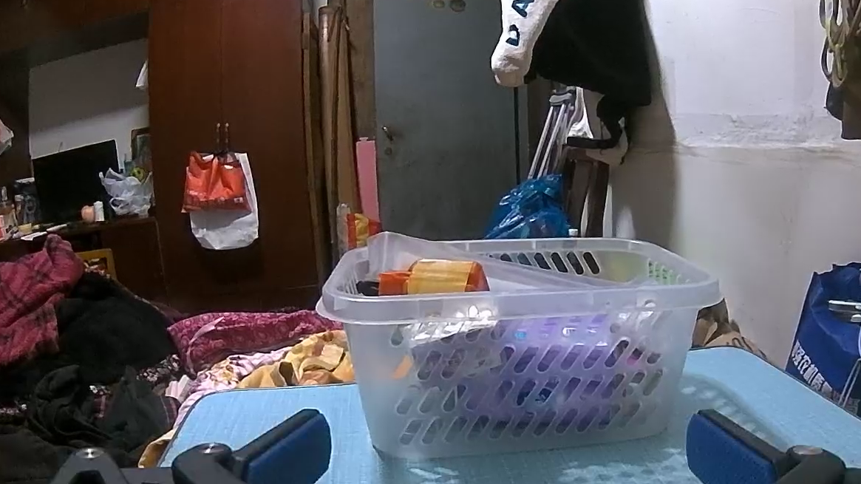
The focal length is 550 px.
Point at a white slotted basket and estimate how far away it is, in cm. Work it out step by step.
Location: (579, 360)
Edges: (349, 345), (686, 352)
Size in the image = sqrt((686 - 349)**2 + (352 - 345)**2) = 337 px
True size ~ 24.8 cm
Distance from the camera = focal length * true size / size in the image = 550 * 24.8 / 337 = 40.5 cm
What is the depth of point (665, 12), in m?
1.368
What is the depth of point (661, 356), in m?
0.398
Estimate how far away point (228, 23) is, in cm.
211.8
